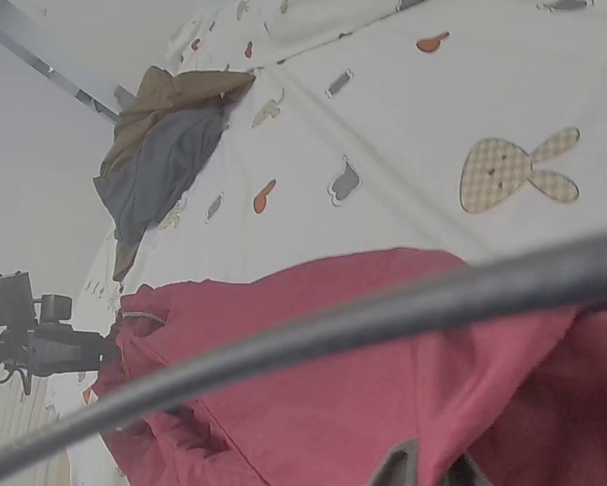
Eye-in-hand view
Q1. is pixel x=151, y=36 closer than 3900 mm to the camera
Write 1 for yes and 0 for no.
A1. 1

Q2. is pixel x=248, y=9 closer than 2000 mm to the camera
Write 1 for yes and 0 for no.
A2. 1

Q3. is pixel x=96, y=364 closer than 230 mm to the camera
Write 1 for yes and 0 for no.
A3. 0

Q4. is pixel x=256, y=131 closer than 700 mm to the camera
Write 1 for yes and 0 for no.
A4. 1

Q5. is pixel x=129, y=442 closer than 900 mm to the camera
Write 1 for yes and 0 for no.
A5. 1

